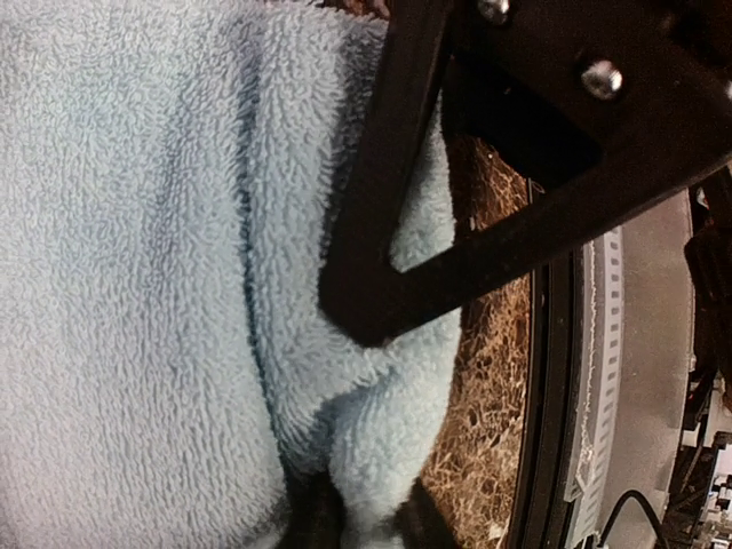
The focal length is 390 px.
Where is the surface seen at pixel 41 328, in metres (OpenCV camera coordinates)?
(-0.064, 0.011, 0.061)

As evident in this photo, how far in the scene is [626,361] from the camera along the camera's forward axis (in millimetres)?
237

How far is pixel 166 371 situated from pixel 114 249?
0.028 m

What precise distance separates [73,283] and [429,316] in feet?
0.236

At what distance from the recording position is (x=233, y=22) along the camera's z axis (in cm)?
7.8

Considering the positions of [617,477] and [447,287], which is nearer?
[447,287]

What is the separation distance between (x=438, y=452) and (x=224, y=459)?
0.084 m

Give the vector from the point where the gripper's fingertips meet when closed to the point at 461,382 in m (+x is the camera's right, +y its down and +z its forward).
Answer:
(0.037, -0.014, 0.046)

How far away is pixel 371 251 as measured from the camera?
0.249 ft

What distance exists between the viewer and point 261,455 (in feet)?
0.267

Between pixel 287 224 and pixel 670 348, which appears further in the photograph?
pixel 670 348

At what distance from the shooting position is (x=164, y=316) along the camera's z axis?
7.5 centimetres

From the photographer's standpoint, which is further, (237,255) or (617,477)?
(617,477)

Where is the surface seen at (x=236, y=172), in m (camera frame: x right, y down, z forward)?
(-0.026, -0.023, 0.081)

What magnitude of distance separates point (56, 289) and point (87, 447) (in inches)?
1.33

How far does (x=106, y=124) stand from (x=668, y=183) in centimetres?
10.5

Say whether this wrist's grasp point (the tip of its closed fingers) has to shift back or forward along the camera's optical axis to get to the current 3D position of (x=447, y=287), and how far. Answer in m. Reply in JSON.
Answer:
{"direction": "back", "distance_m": 0.022}

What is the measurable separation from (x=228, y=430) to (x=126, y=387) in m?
0.024

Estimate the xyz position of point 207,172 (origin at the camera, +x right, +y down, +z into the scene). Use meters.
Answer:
(-0.032, -0.023, 0.079)

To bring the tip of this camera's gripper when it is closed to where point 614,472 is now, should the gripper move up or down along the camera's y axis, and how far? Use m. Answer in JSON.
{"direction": "down", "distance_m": 0.103}

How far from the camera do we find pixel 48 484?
0.057m

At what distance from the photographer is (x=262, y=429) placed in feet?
0.271

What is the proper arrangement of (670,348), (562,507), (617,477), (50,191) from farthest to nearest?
(670,348)
(617,477)
(562,507)
(50,191)

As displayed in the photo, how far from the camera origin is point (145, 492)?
0.070 m

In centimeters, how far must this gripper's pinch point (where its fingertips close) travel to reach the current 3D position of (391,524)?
2.1

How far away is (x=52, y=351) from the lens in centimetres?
6.2

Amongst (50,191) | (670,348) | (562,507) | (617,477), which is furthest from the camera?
(670,348)
